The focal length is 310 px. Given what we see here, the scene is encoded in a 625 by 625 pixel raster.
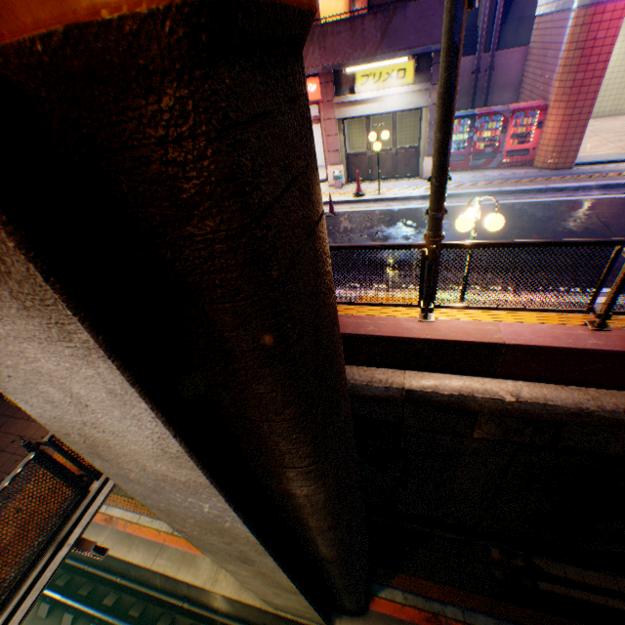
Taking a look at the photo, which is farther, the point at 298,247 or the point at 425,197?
the point at 425,197

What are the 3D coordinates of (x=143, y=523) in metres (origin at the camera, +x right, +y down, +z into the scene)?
(-5.45, 6.80, 10.05)

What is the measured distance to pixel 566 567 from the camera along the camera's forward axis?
304 inches

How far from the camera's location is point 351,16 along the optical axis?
11.0 metres

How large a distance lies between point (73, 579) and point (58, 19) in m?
15.1

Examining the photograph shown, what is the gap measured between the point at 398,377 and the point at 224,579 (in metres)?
8.11

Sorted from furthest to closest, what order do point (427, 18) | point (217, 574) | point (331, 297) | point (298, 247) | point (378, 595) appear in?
point (427, 18)
point (217, 574)
point (378, 595)
point (331, 297)
point (298, 247)

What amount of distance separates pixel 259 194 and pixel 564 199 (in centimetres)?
1258

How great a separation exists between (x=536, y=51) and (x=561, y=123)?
157 inches

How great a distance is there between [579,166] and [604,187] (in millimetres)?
1924

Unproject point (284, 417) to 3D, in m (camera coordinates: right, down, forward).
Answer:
(-0.22, 0.82, 2.44)

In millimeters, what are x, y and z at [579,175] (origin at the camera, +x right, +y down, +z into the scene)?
(9415, -4837, 11016)

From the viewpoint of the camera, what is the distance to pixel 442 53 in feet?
10.3

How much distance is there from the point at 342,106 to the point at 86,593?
18.8 metres

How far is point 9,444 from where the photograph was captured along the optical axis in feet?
18.1

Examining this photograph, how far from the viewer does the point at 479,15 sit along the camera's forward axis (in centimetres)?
1700

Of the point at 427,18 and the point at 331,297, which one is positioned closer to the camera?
the point at 331,297

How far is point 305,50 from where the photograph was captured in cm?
1056

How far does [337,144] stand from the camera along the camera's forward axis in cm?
1301

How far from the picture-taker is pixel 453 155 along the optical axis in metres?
12.7

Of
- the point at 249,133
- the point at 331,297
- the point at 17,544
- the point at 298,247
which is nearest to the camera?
the point at 249,133

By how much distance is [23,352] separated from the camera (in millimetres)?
1861
